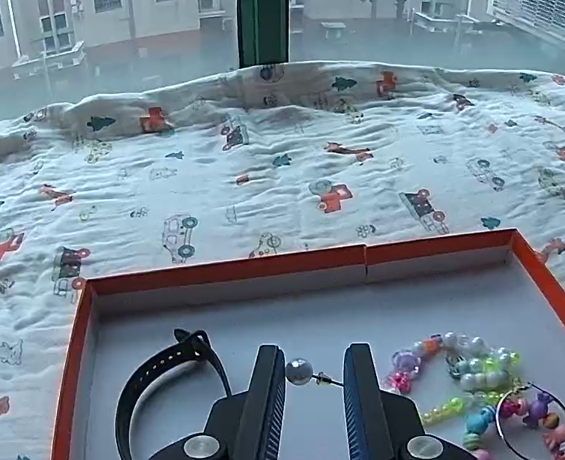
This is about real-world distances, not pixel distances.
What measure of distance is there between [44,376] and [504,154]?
0.461 metres

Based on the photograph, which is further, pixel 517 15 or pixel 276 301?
pixel 517 15

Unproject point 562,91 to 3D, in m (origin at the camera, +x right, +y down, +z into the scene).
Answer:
(0.392, -0.199, 0.544)

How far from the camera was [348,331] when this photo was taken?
0.912 feet

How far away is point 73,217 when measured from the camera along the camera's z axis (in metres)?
0.373

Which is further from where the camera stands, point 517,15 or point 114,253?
point 517,15

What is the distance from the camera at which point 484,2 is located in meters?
0.537

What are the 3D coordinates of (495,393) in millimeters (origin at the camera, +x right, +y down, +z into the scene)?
(119, 93, 229)

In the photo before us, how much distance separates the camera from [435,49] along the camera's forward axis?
1.869 ft

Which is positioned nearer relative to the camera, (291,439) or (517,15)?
(291,439)

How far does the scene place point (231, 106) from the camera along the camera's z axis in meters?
0.490

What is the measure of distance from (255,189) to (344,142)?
0.113 meters

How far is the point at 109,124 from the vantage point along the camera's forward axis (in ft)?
1.563

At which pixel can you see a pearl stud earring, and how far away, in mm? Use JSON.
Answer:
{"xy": [297, 371], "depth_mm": 129}

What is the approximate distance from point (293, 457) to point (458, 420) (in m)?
0.092

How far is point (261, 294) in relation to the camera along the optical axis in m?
0.301

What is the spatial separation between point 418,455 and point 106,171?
1.360 feet

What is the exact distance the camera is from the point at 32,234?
1.169 ft
